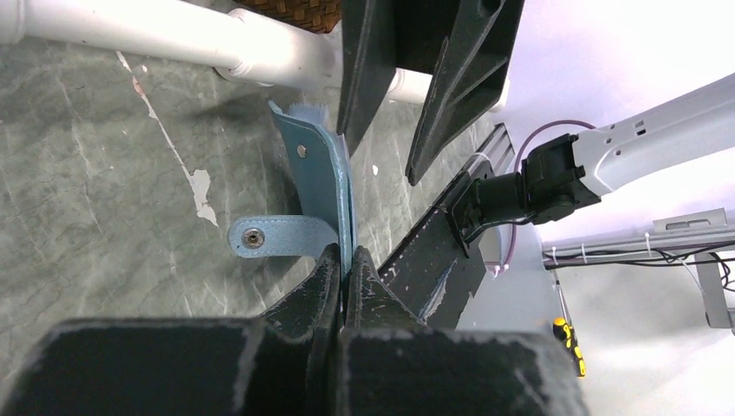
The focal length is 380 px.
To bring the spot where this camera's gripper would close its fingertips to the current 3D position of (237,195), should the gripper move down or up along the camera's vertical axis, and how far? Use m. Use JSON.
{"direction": "up", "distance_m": 0.027}

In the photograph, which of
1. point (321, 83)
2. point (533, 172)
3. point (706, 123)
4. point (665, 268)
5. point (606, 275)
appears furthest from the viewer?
point (606, 275)

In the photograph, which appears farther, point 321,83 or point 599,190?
point 599,190

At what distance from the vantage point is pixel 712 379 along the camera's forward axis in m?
0.83

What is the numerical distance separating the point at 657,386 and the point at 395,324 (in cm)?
114.3

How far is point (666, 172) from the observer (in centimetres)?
66.8

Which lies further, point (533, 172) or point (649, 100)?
point (649, 100)

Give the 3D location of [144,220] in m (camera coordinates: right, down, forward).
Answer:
(-0.110, 0.005, 0.183)

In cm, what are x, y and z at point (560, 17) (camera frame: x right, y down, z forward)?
(32.6, -32.3, 62.2)

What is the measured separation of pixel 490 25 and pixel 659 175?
0.71 m

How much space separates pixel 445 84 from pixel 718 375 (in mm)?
1086

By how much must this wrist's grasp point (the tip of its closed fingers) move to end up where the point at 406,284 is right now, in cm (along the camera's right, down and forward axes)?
(4.4, 5.3, 20.6)

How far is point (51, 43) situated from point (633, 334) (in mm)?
1146

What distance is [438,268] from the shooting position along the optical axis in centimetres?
41.0

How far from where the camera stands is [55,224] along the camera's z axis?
155mm

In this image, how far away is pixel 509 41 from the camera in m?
0.18

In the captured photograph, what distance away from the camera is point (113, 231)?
172 millimetres

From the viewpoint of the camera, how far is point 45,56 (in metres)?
0.16

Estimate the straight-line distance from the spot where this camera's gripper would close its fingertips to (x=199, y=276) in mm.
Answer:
100

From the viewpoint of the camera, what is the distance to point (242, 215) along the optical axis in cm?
22.8

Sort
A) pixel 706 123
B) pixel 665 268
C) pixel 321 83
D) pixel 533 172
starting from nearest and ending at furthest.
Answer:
pixel 321 83 → pixel 706 123 → pixel 533 172 → pixel 665 268

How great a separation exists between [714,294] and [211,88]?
2.944ft

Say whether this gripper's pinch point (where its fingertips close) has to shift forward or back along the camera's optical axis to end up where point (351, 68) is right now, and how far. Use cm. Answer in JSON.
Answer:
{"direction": "forward", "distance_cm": 2.3}

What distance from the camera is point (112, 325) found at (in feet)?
0.11

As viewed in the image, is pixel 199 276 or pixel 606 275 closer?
pixel 199 276

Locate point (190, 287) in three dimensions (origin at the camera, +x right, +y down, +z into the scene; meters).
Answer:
(-0.092, 0.040, 0.195)

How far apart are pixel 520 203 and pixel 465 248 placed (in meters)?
0.09
